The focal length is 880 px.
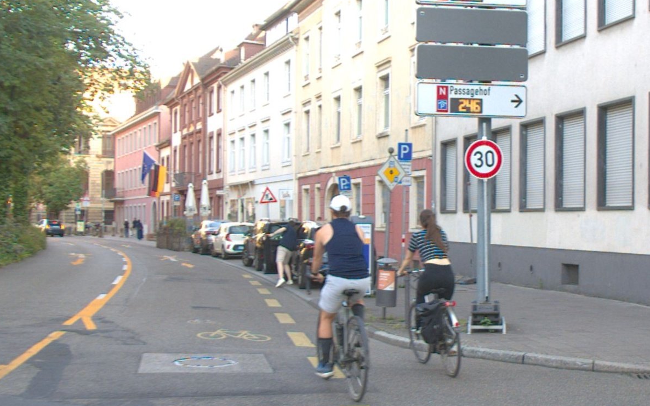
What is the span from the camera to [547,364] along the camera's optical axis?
1056 centimetres

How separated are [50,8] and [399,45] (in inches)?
437

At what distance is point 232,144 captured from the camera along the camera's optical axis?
188ft

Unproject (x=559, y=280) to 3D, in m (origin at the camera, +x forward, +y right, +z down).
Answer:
(19.27, 5.20, 1.63)

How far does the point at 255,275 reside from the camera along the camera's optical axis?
90.2 feet

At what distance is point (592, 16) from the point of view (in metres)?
18.0

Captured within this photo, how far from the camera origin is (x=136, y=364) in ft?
30.8

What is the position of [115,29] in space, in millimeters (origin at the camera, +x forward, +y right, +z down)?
(27219, -6203, -4937)

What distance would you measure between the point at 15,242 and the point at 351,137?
13.3 meters

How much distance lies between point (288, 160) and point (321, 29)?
26.3 ft

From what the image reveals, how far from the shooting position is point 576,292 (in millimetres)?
18330

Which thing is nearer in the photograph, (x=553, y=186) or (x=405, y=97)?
(x=553, y=186)

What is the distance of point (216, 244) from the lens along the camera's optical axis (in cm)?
3985

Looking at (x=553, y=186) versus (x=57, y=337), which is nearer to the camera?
(x=57, y=337)

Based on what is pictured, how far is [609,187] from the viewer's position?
1738 cm

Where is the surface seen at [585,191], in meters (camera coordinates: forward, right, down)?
(18.46, 5.53, -0.24)

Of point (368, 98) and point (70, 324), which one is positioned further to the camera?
point (368, 98)

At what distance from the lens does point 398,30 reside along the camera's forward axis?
100ft

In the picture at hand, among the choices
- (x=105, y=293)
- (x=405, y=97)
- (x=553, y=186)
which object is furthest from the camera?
(x=405, y=97)

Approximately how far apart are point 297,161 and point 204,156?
69.1 ft

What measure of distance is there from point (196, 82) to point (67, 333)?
56757 millimetres

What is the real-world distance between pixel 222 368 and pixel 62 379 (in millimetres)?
1534

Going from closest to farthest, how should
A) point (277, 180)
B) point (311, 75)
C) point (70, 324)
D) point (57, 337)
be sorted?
point (57, 337), point (70, 324), point (311, 75), point (277, 180)
